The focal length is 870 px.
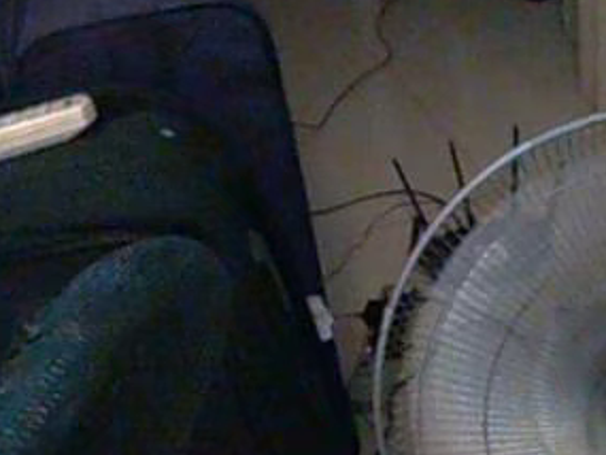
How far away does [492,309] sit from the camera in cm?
62.8

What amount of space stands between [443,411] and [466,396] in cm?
2.1

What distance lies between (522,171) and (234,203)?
0.708ft

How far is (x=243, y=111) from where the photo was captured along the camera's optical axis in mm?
696

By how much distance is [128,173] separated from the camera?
1.720ft

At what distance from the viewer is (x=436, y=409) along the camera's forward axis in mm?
642

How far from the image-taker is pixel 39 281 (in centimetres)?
48.3

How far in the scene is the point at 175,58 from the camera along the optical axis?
26.54 inches

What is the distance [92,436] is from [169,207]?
435 mm

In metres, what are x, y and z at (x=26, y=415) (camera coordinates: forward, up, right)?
(0.069, -0.014, -0.020)

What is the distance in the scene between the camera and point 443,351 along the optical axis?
0.638 m

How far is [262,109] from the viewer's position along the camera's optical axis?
697 mm

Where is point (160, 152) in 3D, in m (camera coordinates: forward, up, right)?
(0.551, 0.046, -0.085)

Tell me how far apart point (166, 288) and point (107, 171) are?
452 millimetres

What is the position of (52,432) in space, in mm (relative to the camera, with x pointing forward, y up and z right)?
(68, -15, -18)

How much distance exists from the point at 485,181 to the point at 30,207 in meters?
0.303

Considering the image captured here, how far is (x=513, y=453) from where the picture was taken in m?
0.631

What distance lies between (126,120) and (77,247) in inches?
5.26
